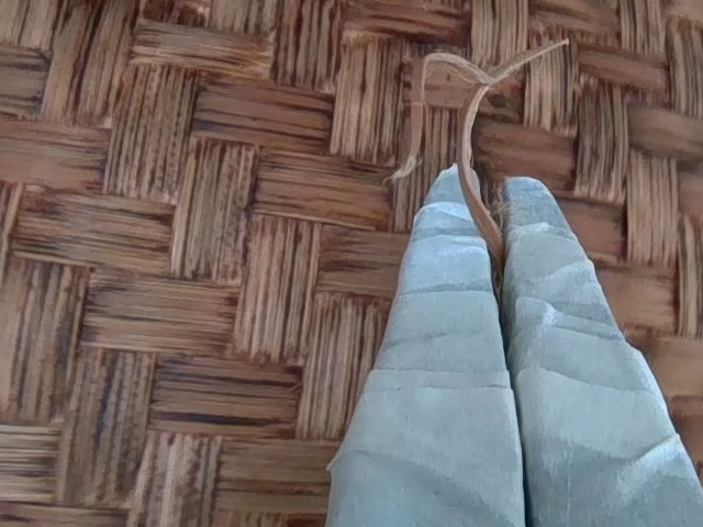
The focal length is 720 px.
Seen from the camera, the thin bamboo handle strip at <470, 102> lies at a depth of 160 mm.
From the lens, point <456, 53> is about 162 mm away.
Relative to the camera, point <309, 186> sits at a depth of 161 mm.
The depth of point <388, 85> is 160 mm.
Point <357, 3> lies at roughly 166 mm from the camera.
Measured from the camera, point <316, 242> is 159 mm away.
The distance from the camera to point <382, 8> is 164 mm.
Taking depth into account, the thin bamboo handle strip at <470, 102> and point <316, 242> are 47 mm apart.
